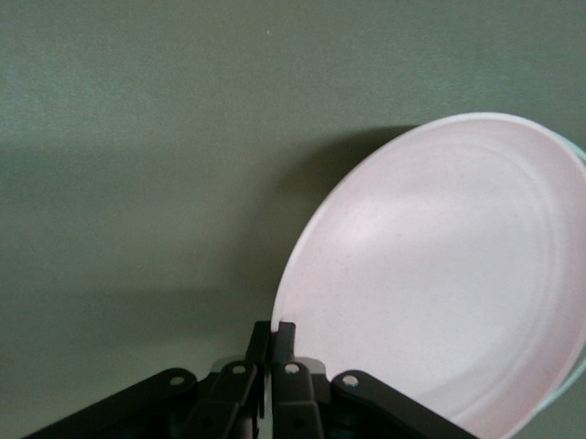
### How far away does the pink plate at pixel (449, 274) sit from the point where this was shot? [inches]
7.5 inches

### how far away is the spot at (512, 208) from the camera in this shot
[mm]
183 millimeters

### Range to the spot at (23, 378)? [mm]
198 millimeters

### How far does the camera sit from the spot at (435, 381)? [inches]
8.0 inches

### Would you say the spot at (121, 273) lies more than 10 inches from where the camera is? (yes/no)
No

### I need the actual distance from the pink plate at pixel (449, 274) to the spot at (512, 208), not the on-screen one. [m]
0.047 meters

